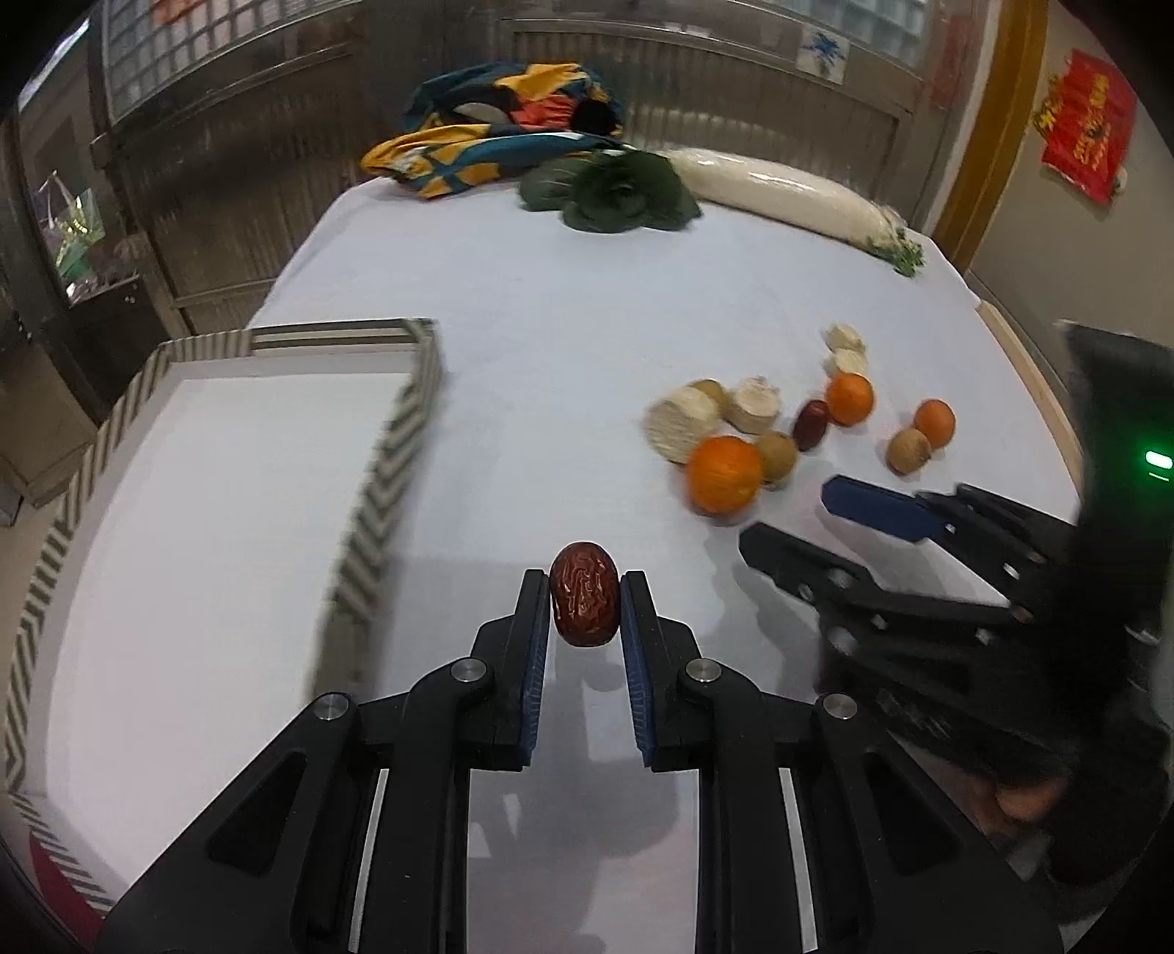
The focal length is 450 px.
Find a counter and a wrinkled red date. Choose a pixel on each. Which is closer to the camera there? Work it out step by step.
Counter: at (573, 331), depth ~ 26.7 cm
Wrinkled red date: at (583, 605), depth ~ 11.4 cm
Comparison: 11.4 < 26.7
Answer: wrinkled red date
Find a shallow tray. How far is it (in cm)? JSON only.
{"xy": [388, 476], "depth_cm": 17.0}
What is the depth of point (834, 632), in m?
0.101
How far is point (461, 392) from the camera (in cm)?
23.2
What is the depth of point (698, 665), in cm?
7.8
